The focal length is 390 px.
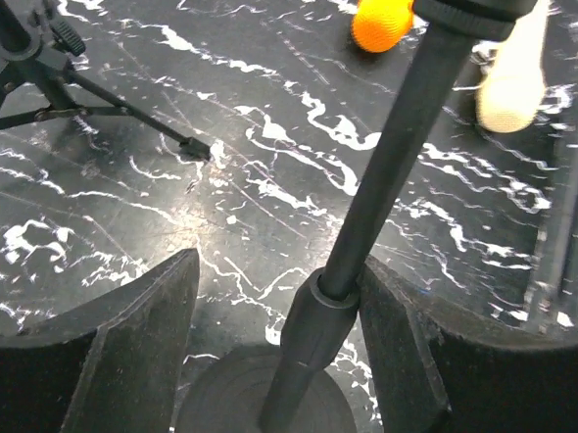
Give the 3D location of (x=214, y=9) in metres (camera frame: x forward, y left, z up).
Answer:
(0.322, 0.064, 0.177)

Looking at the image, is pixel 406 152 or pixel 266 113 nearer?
pixel 406 152

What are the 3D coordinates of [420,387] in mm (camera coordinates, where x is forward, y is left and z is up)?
(81, -28, -36)

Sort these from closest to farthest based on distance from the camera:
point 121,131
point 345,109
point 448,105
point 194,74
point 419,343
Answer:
point 419,343
point 121,131
point 194,74
point 345,109
point 448,105

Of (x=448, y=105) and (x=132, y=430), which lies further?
(x=448, y=105)

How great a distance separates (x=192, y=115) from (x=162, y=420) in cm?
24.1

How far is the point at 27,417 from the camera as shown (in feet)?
0.178

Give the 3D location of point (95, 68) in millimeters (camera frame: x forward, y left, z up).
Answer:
(291, 150, 115)

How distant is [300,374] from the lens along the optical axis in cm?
15.9

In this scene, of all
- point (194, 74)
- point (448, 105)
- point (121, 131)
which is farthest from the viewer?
point (448, 105)

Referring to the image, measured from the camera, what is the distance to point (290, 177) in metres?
0.306

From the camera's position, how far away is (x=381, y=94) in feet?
1.113

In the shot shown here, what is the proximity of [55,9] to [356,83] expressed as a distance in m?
0.251

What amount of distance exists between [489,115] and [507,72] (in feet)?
0.123

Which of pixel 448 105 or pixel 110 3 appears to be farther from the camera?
pixel 448 105

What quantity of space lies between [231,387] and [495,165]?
0.960 feet

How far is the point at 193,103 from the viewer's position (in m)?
0.302

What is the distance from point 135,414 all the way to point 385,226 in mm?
258

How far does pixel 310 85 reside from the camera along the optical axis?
1.070 ft

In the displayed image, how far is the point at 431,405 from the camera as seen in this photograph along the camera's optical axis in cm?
7.5

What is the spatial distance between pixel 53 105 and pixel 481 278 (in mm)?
352

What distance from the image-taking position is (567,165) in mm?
370

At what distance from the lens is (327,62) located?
33.4cm
